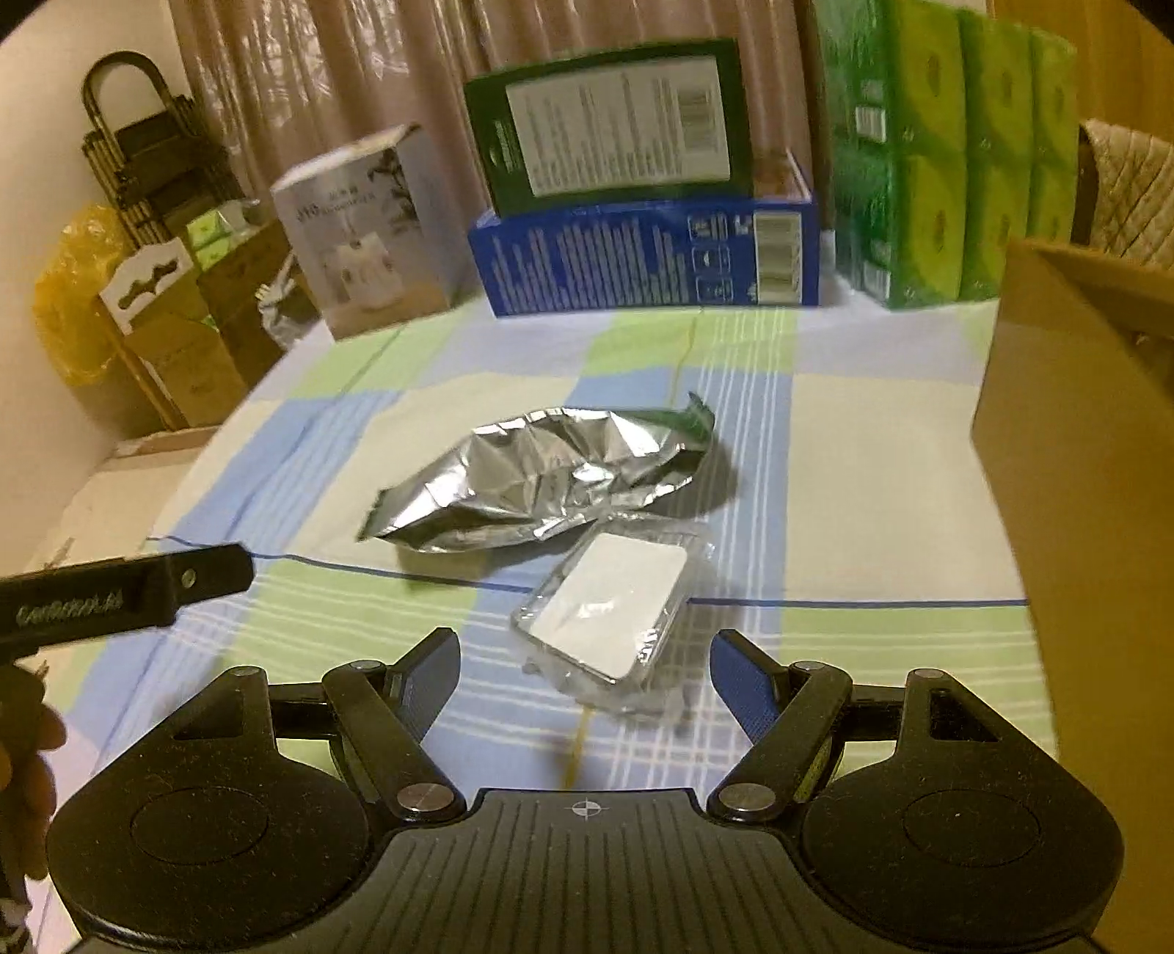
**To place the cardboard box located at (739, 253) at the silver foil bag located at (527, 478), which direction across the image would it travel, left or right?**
Left

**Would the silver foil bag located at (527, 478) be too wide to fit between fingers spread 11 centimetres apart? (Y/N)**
N

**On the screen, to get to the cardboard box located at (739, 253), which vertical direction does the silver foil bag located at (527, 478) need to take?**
Up

